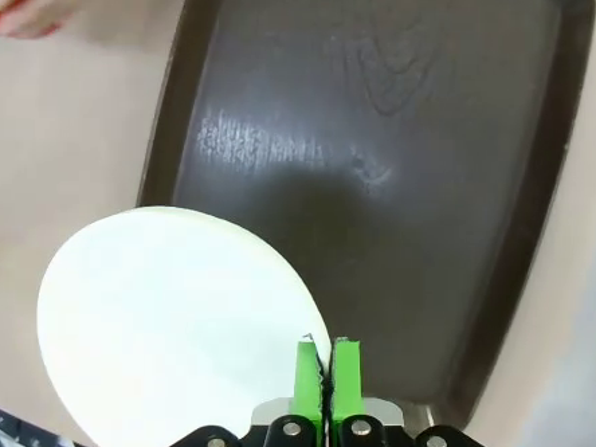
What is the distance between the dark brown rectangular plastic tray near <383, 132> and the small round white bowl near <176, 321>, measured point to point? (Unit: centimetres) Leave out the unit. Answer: 22.3
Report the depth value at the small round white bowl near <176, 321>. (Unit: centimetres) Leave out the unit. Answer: 16.7
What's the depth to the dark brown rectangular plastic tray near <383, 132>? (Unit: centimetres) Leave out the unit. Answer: 33.8
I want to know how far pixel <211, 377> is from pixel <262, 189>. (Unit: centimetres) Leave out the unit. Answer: 19.5
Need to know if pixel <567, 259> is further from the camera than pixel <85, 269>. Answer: Yes.
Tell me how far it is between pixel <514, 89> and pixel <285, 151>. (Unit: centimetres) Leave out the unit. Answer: 17.7
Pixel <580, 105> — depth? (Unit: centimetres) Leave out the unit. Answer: 33.0
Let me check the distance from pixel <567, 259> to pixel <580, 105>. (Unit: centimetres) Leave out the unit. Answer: 12.5
